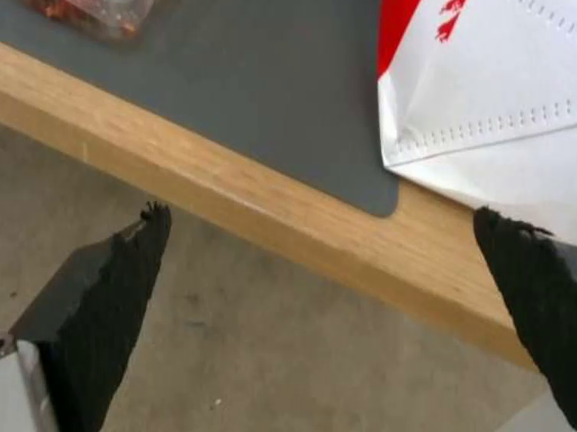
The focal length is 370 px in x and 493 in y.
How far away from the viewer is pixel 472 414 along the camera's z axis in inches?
43.90

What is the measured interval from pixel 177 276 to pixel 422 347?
0.77m

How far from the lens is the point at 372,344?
1.14 meters

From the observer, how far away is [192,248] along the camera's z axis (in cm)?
112.8

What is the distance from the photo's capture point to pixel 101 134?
0.20 m

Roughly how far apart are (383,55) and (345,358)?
3.112 ft

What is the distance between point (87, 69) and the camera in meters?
0.22

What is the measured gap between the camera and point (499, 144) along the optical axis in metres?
0.21

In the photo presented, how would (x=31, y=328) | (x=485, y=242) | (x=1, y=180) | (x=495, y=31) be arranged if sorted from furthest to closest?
1. (x=1, y=180)
2. (x=495, y=31)
3. (x=485, y=242)
4. (x=31, y=328)

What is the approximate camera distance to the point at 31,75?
8.30 inches

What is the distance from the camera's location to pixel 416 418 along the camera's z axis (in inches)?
41.90

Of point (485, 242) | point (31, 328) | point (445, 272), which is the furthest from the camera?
point (445, 272)

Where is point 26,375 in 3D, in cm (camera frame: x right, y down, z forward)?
(-4.4, 2.0, 6.2)

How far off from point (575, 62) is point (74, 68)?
267mm

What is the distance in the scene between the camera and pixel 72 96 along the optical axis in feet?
0.69

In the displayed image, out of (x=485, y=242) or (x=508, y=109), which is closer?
(x=485, y=242)

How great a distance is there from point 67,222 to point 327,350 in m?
0.78

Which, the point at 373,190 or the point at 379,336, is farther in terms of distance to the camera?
the point at 379,336

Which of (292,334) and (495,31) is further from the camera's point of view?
(292,334)

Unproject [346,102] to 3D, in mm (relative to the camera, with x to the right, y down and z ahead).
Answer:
(42, -62, 271)

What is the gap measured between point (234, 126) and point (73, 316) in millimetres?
166

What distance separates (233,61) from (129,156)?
92mm

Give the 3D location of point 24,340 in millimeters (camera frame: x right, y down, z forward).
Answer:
(-47, 17, 67)
